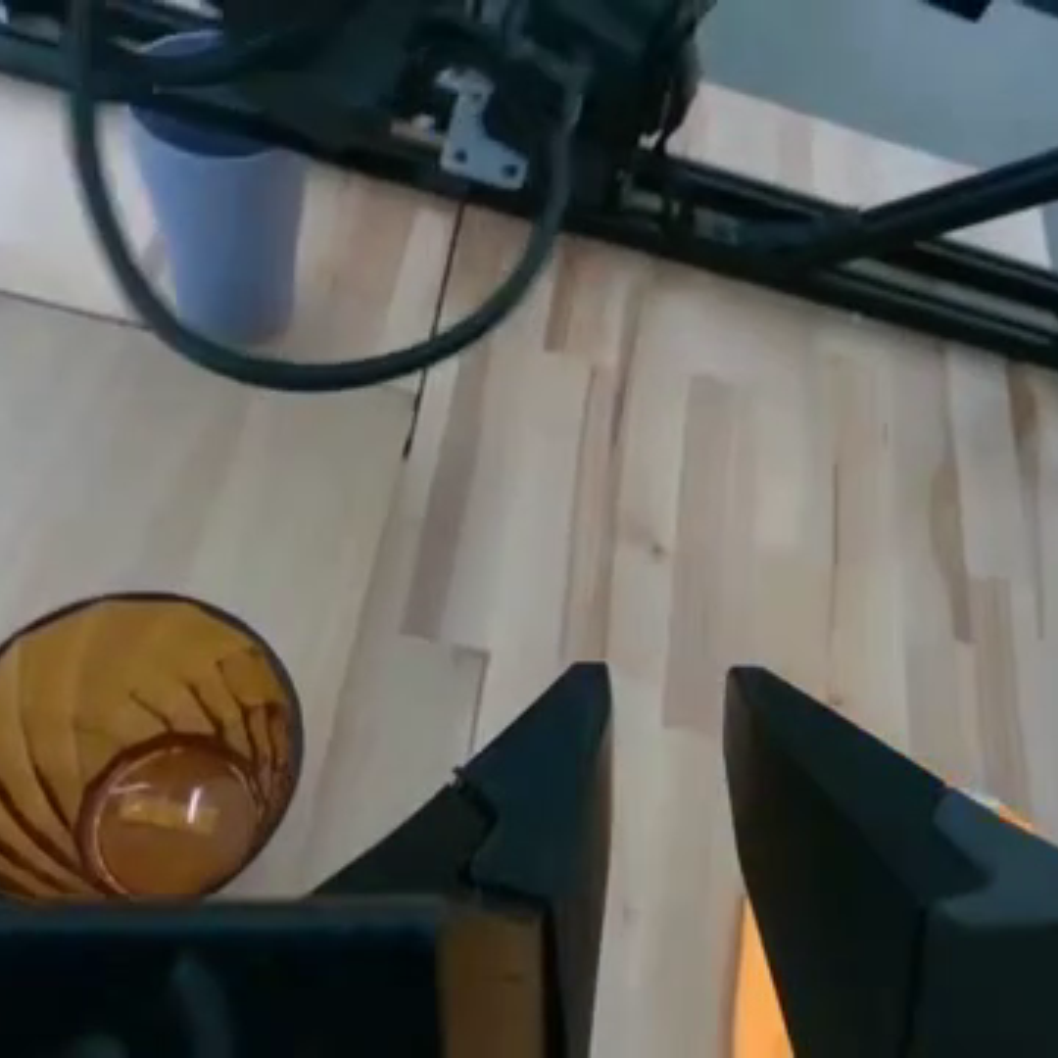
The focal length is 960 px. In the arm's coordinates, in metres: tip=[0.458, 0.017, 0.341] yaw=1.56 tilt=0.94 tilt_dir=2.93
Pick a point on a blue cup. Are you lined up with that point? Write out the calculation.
Blue cup: pixel (218, 204)
Going straight down, the gripper lands at: (403, 1015)
Offset right in the image ≈ -0.120 m
Offset up in the image ≈ 0.301 m
Image right, in the arm's axes = (cos(yaw), sin(yaw)) = (cos(1.56), sin(1.56)) = (0.011, 1.000)
Image up, in the arm's axes = (-sin(yaw), cos(yaw)) = (-1.000, 0.011)
Move = offset right × image right + offset up × image up = -0.120 × (0.011, 1.000) + 0.301 × (-1.000, 0.011) = (-0.302, -0.117) m
New position = tip + move = (0.458, 0.017) + (-0.302, -0.117) = (0.156, -0.100) m
Distance to move = √((-0.302)² + (-0.117)²) = 0.324 m
Lined up (within 0.02 m)? 0.324 ≥ 0.02, so no
